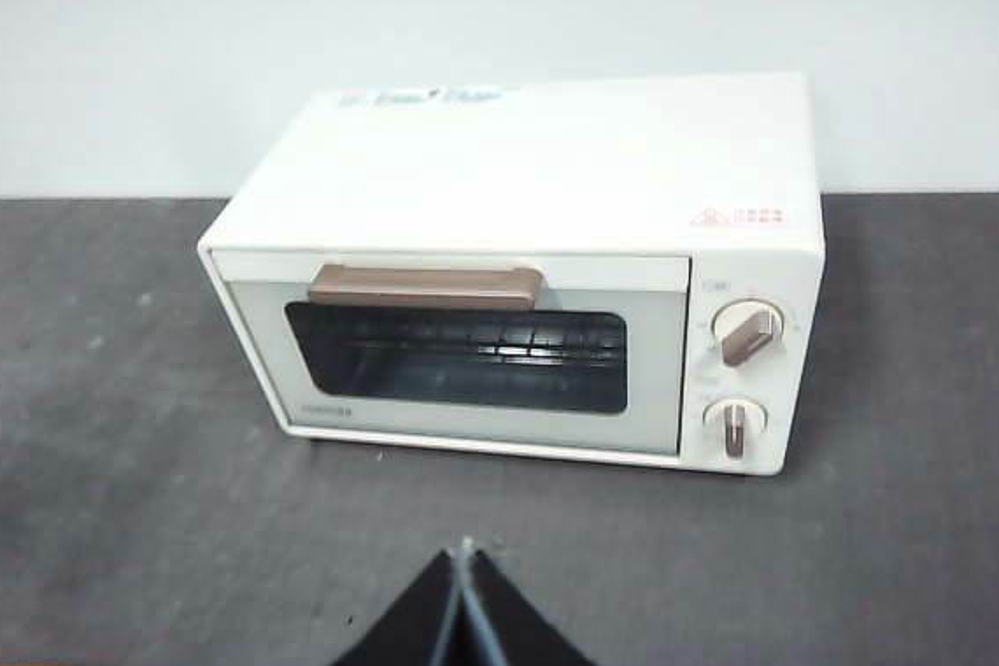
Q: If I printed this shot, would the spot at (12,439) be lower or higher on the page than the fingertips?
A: In the shot, the spot at (12,439) appears higher than the fingertips.
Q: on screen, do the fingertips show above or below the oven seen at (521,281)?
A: The fingertips appear below the oven seen at (521,281) in the shot.
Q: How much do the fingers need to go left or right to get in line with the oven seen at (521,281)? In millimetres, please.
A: For the fingers to line up with the oven seen at (521,281), the hand should shift 32 millimetres right.
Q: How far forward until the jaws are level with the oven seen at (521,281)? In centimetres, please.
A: Measured along the approach axis, the fingertips are short of the oven seen at (521,281) by 31.3 centimetres.
